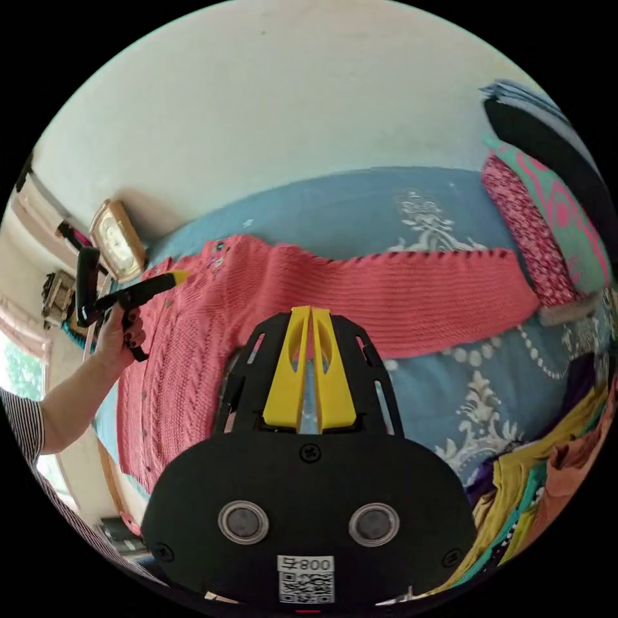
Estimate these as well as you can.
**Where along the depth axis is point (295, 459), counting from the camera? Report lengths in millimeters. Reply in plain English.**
Maybe 42 millimetres.

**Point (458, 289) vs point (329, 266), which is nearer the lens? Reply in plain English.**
Point (458, 289) sits closer.

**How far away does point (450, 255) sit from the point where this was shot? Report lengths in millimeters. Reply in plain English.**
Close to 210 millimetres.

